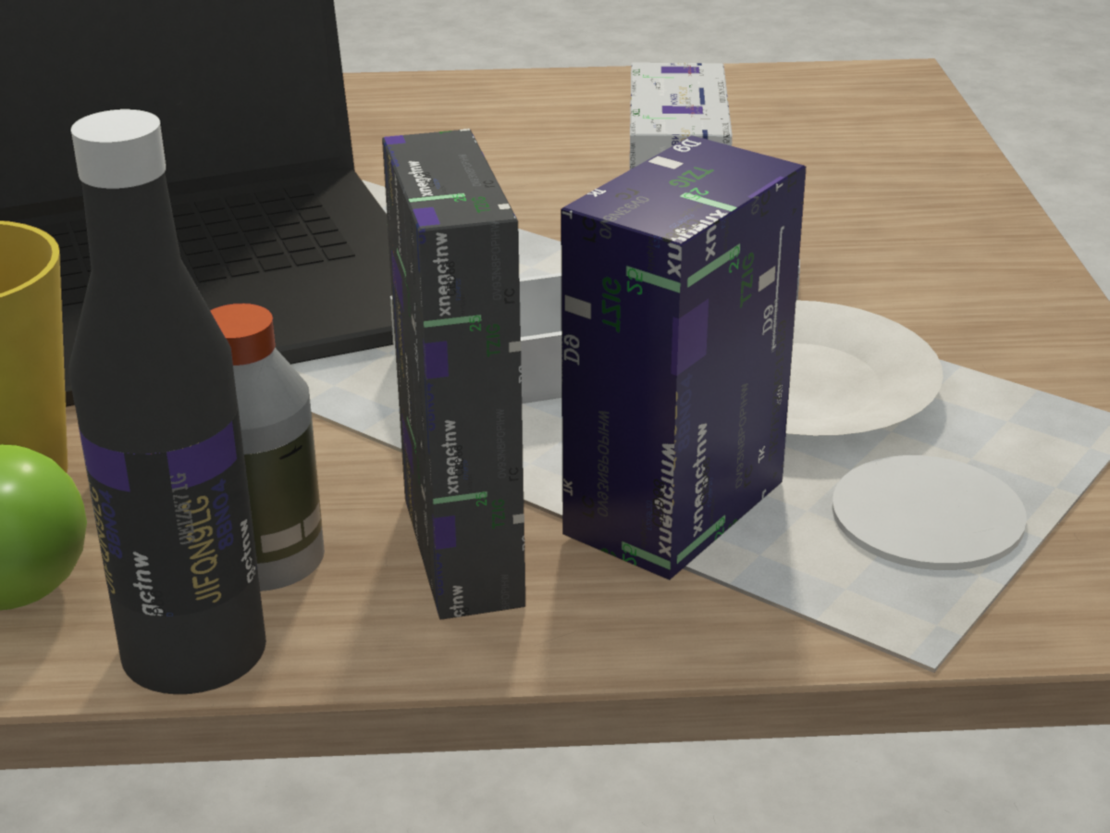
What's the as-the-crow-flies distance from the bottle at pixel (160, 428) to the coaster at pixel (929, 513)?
~356 mm
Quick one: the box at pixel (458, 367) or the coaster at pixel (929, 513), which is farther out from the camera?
the coaster
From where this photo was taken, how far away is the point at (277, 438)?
~706 mm
